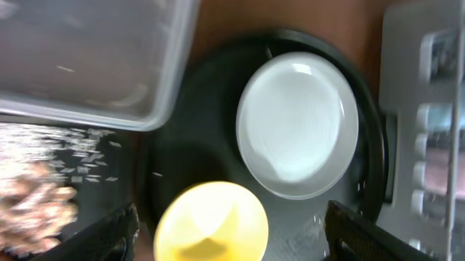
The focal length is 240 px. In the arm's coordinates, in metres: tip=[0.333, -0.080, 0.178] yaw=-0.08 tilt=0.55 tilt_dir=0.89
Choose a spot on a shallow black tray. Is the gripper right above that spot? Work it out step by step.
Shallow black tray: at (194, 156)
Going straight down, the gripper lands at: (177, 157)
Gap right in the image ≈ 0.020 m
Gap up in the image ≈ 0.002 m
Image right, in the arm's axes = (cos(yaw), sin(yaw)) = (cos(-0.08), sin(-0.08)) = (0.997, -0.080)
Image up, in the arm's axes = (-sin(yaw), cos(yaw)) = (0.080, 0.997)
Move = gap right × image right + gap up × image up = 0.020 × (0.997, -0.080) + 0.002 × (0.080, 0.997) = (0.020, 0.000) m
Goal = tip + move = (0.333, -0.080) + (0.020, 0.000) = (0.353, -0.080) m
Distance to move = √(0.020² + 0.000²) = 0.02000 m
Lined up (within 0.02 m)? 0.02000 ≥ 0.02, so no
